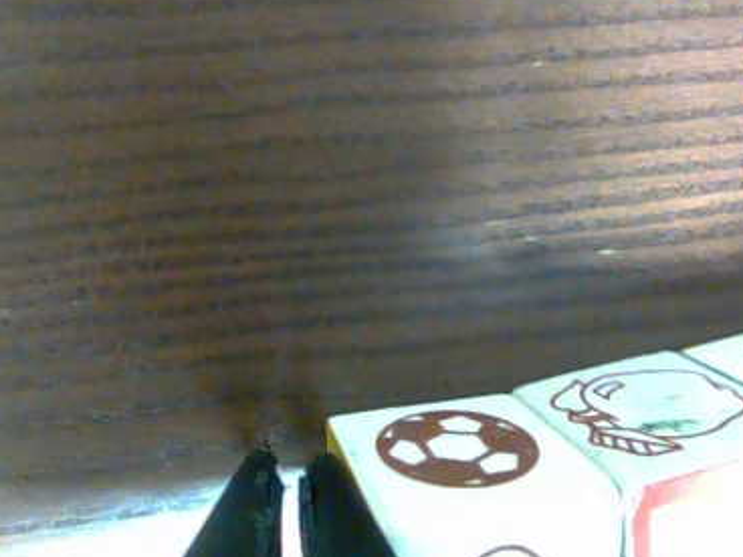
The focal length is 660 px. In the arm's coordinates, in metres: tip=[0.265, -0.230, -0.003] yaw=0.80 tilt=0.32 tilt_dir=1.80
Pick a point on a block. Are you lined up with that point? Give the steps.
Block: at (491, 499)
Spot straight below the gripper: (276, 461)
Error right in the image ~ 0.022 m
Error up in the image ~ 0.007 m, ignoring height (the point only appears below the landing spot because of the viewpoint)
Image right, in the arm's axes = (cos(yaw), sin(yaw)) = (cos(0.80), sin(0.80)) = (0.697, 0.717)
Image up, in the arm's axes = (-sin(yaw), cos(yaw)) = (-0.717, 0.697)
Move = error right * image right + error up * image up = 0.022 * (0.697, 0.717) + 0.007 * (-0.717, 0.697) = (0.010, 0.021) m
New position = tip + move = (0.265, -0.230) + (0.010, 0.021) = (0.275, -0.209) m
Length of the move = sqrt(0.010**2 + 0.021**2) = 0.023 m
Lined up (within 0.02 m)? 0.023 >= 0.02, so no
